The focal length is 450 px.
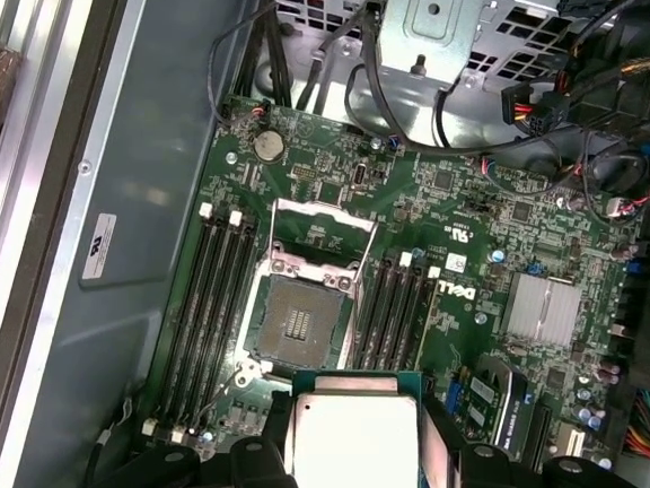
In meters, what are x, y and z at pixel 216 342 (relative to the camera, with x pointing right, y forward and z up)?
(-0.075, 0.305, -0.068)

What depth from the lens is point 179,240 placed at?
300 mm

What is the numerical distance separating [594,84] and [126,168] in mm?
237

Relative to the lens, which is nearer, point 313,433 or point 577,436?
point 313,433

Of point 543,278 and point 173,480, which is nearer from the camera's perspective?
point 173,480

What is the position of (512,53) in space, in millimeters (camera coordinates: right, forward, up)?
(120, 286, 122)

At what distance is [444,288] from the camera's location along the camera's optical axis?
30.9 cm

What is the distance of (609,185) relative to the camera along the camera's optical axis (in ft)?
1.029

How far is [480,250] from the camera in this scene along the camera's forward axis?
12.20 inches

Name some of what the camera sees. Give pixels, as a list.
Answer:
- cpu cover (323, 220)

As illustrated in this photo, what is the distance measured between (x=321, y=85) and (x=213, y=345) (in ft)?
0.658

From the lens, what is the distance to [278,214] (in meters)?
0.309

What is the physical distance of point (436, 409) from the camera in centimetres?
14.1

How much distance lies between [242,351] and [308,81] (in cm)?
19.9

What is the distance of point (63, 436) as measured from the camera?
0.697ft

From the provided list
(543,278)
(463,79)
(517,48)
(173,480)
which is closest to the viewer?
(173,480)

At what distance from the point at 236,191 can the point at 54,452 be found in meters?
0.182

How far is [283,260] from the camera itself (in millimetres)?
301
